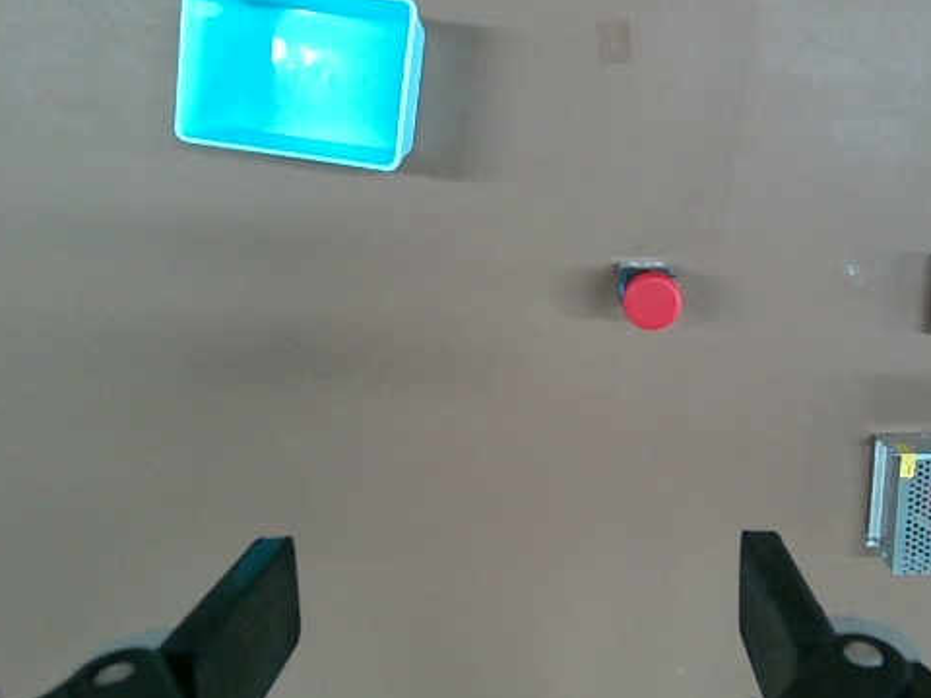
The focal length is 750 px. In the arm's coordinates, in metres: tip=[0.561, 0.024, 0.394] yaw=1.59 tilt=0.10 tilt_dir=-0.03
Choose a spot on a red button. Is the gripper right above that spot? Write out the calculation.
Red button: pixel (652, 293)
Where the gripper would land: (558, 250)
Error right in the picture ≈ 0.063 m
Error up in the picture ≈ -0.018 m
Picture right, in the arm's axes = (cos(yaw), sin(yaw)) = (cos(1.59), sin(1.59)) = (-0.019, 1.000)
Picture up, in the arm's axes = (-sin(yaw), cos(yaw)) = (-1.000, -0.019)
Move = error right × picture right + error up × picture up = 0.063 × (-0.019, 1.000) + (-0.018) × (-1.000, -0.019) = (0.017, 0.063) m
New position = tip + move = (0.561, 0.024) + (0.017, 0.063) = (0.578, 0.087) m
Distance to move = √(0.017² + 0.063²) = 0.065 m
Lined up (within 0.02 m)? 0.065 ≥ 0.02, so no
